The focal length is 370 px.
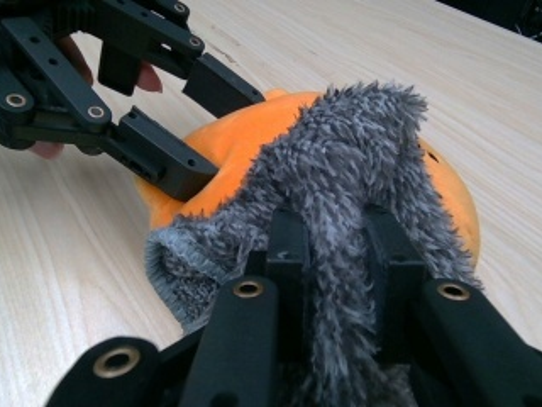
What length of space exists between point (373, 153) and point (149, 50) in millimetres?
135

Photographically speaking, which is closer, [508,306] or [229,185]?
[229,185]

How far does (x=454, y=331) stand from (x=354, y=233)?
3.3 centimetres

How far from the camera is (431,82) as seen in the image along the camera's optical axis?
35.0 cm

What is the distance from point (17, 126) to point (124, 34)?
7.2 cm

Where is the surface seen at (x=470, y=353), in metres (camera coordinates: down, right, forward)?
(0.022, 0.029, 0.051)

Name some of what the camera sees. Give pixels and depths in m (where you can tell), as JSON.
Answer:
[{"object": "plush toy", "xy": [231, 144]}, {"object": "grey fuzzy cloth", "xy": [349, 170], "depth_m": 0.090}]

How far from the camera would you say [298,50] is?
388mm

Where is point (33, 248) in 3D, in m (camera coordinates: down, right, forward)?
(0.025, -0.132, 0.212)

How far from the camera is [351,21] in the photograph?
0.444 m

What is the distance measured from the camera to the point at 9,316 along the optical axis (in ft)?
0.609

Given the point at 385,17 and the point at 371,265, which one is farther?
the point at 385,17

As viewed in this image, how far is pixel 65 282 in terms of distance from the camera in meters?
0.198

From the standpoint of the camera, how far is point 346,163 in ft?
0.294

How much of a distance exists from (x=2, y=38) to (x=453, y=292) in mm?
162

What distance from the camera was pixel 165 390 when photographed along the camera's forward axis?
0.207 feet

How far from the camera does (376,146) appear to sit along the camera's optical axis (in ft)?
0.300

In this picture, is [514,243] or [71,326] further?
[514,243]
